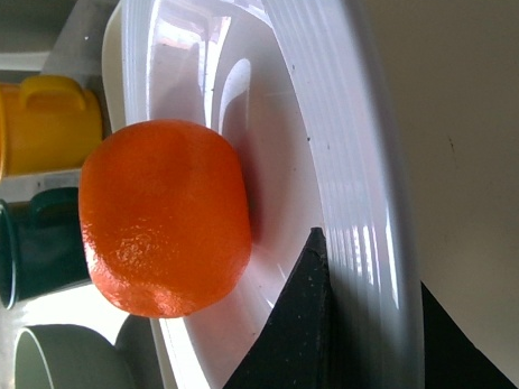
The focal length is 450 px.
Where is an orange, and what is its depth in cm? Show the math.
Location: (161, 191)
Edges: (151, 121), (177, 316)
Size in pixels = √((177 − 151)² + (316 − 121)²) = 197 px
Actual size ≈ 6.4 cm
Distance from the camera = focal length × actual size ÷ size in pixels = 450 × 6.4 ÷ 197 = 14.6 cm
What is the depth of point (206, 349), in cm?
17.5
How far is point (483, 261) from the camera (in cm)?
12.2
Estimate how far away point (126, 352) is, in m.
0.301
